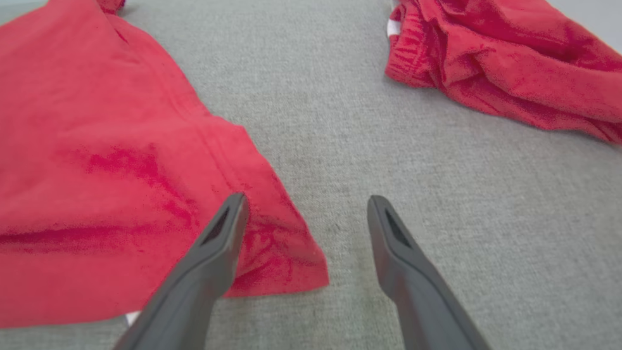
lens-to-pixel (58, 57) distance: 0.184 m.
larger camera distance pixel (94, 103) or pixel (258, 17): Pixel (258, 17).
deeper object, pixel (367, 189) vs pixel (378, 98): Pixel (378, 98).
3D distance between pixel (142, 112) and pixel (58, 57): 0.077 m.
